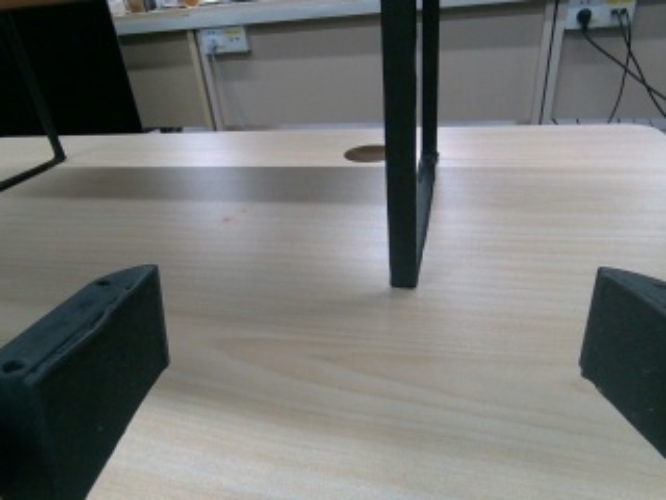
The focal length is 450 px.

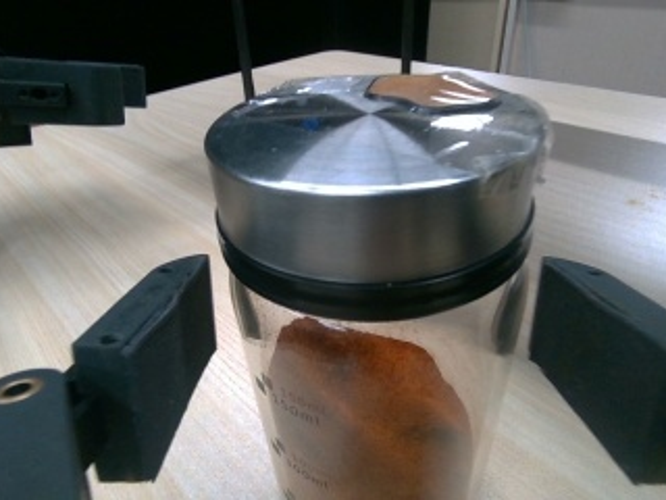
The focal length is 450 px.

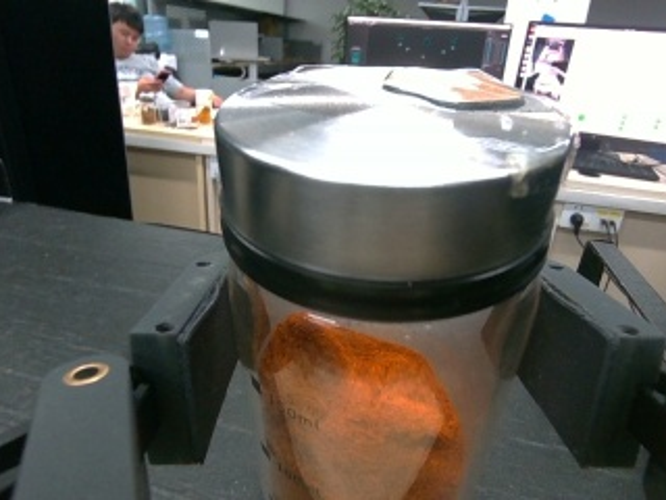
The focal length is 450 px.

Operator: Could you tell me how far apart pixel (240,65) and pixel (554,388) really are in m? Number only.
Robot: 3.994
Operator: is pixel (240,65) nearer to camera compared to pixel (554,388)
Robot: no
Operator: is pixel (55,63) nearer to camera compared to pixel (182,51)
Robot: yes
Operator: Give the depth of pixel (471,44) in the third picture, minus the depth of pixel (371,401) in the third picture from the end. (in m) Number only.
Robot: 1.521
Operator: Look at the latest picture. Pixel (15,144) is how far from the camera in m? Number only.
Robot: 1.232
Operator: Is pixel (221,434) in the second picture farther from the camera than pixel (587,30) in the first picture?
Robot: no
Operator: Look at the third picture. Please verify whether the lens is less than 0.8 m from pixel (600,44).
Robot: no
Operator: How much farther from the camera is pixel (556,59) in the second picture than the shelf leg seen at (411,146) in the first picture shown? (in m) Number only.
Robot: 1.197
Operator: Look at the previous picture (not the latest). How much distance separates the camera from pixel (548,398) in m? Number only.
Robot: 0.204
